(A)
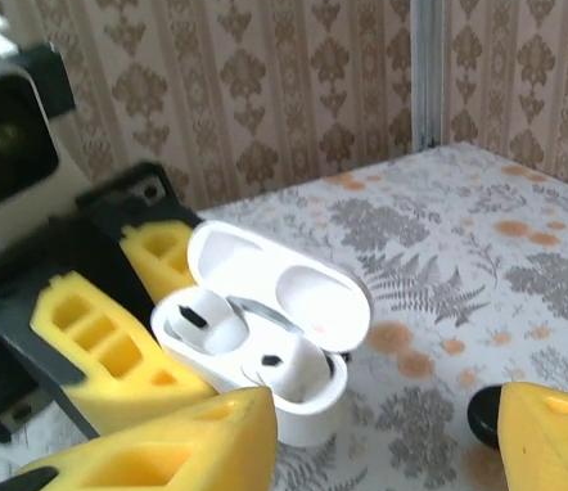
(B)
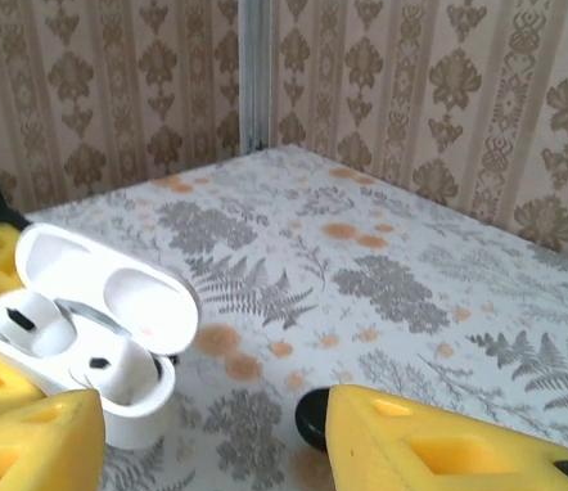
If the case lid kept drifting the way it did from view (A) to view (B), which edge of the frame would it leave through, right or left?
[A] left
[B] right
[A]
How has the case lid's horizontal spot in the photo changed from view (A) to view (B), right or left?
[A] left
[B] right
[A]
